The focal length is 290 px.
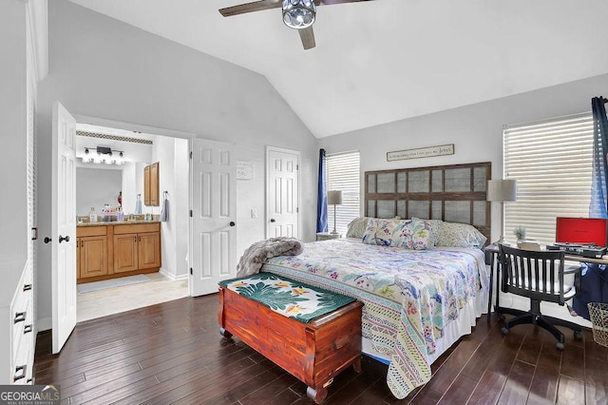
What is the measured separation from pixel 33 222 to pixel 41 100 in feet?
4.08

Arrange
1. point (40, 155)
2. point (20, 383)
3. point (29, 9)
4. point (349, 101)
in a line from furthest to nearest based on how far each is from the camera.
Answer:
point (349, 101), point (40, 155), point (29, 9), point (20, 383)

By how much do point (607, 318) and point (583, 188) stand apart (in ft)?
4.20

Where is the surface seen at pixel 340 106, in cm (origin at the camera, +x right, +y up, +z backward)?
(61, 158, -474)

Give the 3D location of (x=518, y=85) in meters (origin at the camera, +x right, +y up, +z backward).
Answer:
(2.48, 1.36, -3.31)

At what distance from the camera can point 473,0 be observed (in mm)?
2707

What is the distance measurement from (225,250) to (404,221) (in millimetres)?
2553

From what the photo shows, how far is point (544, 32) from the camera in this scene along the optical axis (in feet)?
9.07

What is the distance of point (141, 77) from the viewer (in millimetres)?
3500

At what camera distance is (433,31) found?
3.12m

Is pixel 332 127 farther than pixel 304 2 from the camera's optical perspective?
Yes

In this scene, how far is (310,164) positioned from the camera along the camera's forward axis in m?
5.63

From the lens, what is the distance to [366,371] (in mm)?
2209

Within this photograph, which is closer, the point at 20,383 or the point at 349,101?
the point at 20,383

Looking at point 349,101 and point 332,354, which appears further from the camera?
point 349,101

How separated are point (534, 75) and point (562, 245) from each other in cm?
185

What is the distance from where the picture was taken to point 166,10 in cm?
316

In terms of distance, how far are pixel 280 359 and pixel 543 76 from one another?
12.8 ft

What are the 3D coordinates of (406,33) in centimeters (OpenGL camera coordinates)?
(116, 191, -324)

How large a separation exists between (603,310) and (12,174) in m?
4.67

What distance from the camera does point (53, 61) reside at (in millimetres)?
2953

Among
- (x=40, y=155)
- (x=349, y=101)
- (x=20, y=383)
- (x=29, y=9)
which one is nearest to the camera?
(x=20, y=383)

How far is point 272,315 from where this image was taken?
2.15 meters
